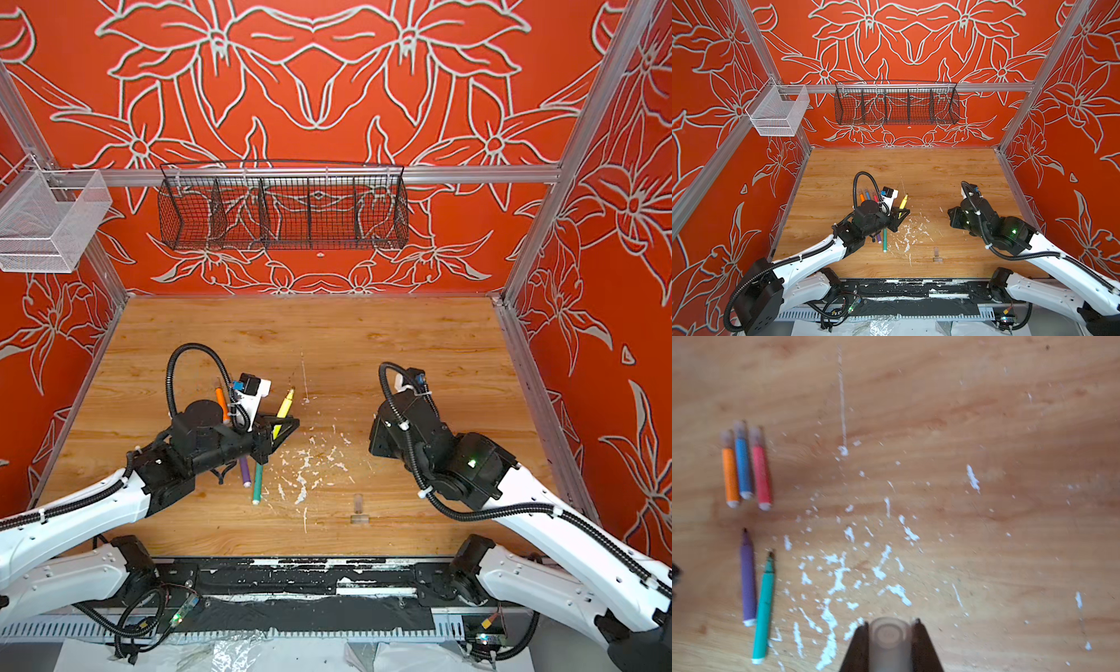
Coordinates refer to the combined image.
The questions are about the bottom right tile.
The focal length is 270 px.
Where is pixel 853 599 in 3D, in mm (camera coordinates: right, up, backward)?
(-49, -101, -318)

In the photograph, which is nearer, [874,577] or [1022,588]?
[1022,588]

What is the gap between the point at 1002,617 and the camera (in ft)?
0.860

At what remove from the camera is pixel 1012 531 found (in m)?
0.273

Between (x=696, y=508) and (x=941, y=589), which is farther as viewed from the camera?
(x=696, y=508)

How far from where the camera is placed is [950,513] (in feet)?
0.975

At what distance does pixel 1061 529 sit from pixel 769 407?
0.445 metres

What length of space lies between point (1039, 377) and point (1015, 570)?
7.72 inches

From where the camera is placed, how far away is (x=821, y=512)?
14.12 inches

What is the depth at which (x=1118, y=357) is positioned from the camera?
10.51 inches

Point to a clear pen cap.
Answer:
(888,651)

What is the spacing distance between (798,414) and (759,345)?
19.6cm

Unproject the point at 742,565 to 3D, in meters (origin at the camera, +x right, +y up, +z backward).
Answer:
(-0.211, -0.079, -0.373)

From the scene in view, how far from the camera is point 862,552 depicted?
0.326m

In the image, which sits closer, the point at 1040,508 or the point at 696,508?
the point at 1040,508

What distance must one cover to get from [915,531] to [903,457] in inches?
3.41

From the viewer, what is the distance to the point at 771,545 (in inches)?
14.88

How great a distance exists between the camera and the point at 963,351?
1.083ft
